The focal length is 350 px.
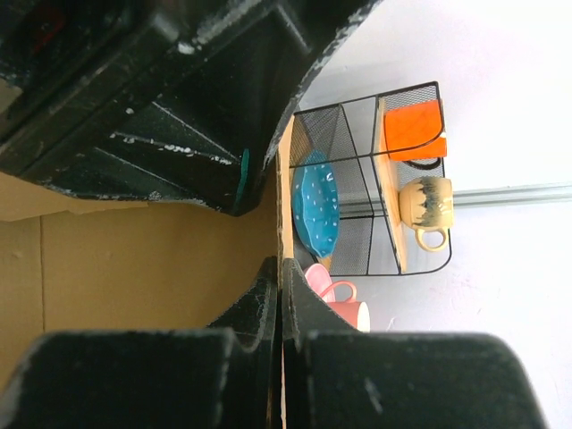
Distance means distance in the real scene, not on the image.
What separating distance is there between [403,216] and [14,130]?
626mm

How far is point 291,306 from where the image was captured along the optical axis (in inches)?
3.60

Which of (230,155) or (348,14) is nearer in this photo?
(348,14)

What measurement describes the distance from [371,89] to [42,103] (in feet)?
2.176

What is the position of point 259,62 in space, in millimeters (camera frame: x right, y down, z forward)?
(-5, -34, 77)

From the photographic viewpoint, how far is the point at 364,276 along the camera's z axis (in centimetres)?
69.2

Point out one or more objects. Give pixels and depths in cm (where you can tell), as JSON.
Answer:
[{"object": "wire shelf", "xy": [357, 135]}, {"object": "paper box", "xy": [135, 269], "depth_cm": 20.3}]

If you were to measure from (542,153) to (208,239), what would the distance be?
73.5 centimetres

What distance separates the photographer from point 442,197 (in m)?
0.595

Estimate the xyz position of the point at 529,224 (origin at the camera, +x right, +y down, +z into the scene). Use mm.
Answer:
(492, 19, 694)

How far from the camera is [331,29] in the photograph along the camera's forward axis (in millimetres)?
65

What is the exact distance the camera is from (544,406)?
0.507 meters

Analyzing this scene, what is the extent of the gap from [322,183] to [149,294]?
1.716 ft

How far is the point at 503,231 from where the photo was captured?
70.5cm

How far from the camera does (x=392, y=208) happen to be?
0.574 meters

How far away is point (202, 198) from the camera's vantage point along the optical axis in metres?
0.125

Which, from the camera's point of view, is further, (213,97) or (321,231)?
(321,231)

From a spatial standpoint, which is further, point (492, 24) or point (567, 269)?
point (567, 269)
